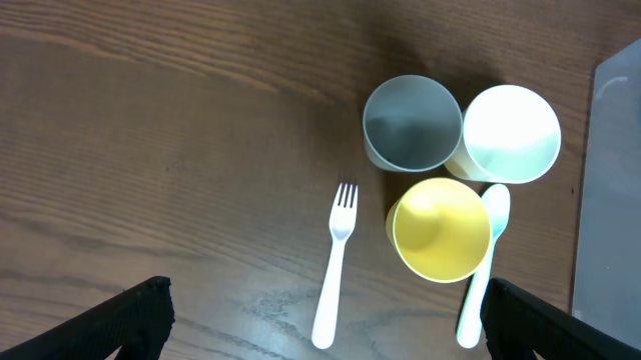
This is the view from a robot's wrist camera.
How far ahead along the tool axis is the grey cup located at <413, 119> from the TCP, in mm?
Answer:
239 mm
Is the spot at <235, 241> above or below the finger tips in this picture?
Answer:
Above
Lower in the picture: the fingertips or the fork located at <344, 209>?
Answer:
The fingertips
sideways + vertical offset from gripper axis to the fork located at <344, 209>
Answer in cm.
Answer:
2.1 cm to the right, then 9.7 cm down
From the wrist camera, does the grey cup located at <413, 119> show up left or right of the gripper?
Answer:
Right
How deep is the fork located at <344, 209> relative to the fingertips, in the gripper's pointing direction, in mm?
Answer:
208 mm
